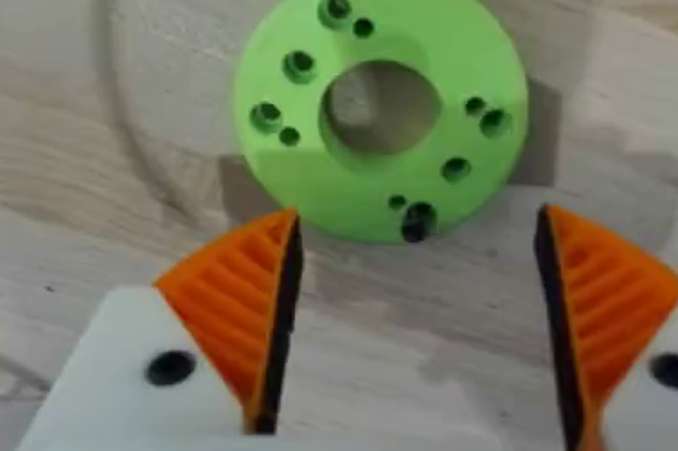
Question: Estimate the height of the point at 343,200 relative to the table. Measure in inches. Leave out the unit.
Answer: 0.8

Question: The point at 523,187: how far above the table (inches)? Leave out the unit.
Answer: 0.0

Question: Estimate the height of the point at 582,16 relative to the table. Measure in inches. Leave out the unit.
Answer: 0.0

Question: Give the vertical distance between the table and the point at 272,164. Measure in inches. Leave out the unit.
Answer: 0.8

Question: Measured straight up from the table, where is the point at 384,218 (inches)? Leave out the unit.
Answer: 0.8

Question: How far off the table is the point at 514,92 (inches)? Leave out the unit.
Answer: 0.7

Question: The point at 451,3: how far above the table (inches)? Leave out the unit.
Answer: 0.8

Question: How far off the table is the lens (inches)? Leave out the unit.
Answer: 8.2

